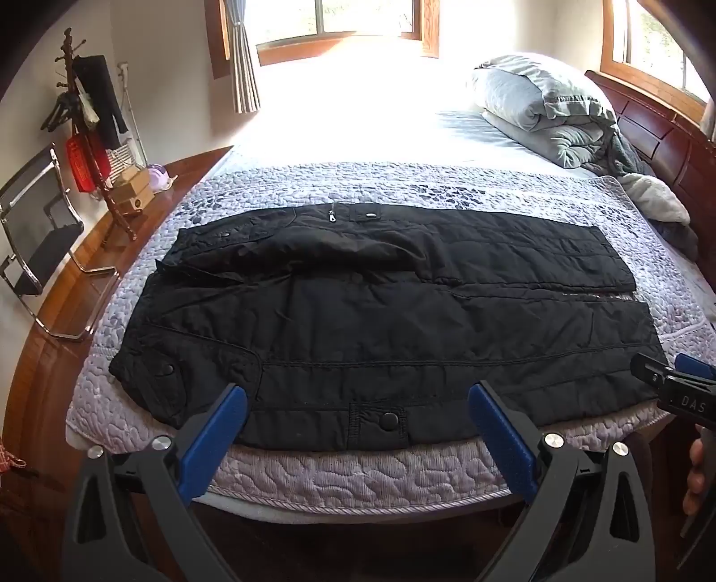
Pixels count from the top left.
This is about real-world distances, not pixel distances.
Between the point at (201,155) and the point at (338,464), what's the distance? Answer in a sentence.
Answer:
The point at (201,155) and the point at (338,464) sit about 241 centimeters from each other.
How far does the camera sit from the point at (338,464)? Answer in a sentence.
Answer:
The camera is separated from the point at (338,464) by 23 centimeters.
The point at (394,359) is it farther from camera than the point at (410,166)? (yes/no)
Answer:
No
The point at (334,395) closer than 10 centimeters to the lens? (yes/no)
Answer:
No
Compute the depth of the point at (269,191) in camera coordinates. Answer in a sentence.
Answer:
The estimated depth of the point at (269,191) from the camera is 58 centimeters.
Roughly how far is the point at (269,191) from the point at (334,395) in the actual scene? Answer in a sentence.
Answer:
Measured point to point, the point at (269,191) and the point at (334,395) are 51 centimeters apart.
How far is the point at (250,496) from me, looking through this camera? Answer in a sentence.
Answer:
The depth of the point at (250,496) is 21 centimeters.
